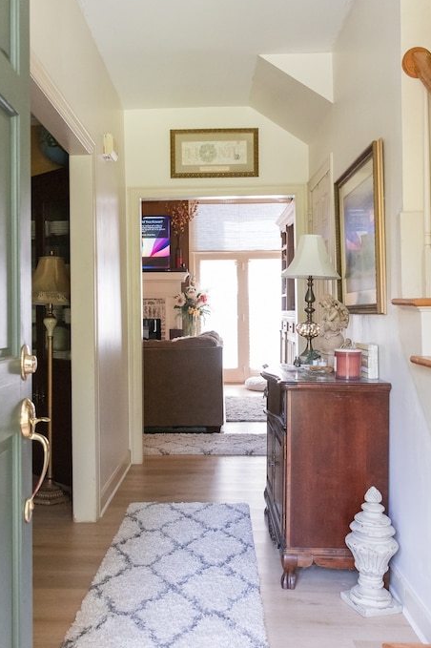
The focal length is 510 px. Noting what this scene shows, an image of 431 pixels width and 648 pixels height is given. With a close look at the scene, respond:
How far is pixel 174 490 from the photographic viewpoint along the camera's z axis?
3.47m

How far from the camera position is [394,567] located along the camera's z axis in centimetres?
210

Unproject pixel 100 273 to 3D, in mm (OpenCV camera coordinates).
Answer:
(-722, -319, 3227)

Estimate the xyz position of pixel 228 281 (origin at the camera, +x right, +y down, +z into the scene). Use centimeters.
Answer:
(23, -75, 884)

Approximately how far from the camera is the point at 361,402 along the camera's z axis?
219cm

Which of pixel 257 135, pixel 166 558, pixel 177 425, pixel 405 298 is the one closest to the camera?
pixel 405 298

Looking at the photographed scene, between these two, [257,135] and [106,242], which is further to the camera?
[257,135]

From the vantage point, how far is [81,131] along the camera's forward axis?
2.77 meters

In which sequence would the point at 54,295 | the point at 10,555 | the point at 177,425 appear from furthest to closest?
the point at 177,425 → the point at 54,295 → the point at 10,555

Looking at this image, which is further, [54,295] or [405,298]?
[54,295]

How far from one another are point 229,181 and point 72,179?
1436 mm

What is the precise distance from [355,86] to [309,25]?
22.9 inches

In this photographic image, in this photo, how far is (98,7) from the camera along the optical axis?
281 centimetres

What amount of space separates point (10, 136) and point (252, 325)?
299 inches

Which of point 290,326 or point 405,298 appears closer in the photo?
point 405,298

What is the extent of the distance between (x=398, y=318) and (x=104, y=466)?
81.4 inches

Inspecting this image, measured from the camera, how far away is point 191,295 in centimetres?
842

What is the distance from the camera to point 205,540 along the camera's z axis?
8.63 ft

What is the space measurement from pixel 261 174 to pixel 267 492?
2.49 metres

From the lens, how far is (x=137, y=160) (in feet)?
13.6

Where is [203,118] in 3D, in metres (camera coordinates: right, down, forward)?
(-0.09, -1.65, 4.10)

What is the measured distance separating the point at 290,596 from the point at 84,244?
216 cm

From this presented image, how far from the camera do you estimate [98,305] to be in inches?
124
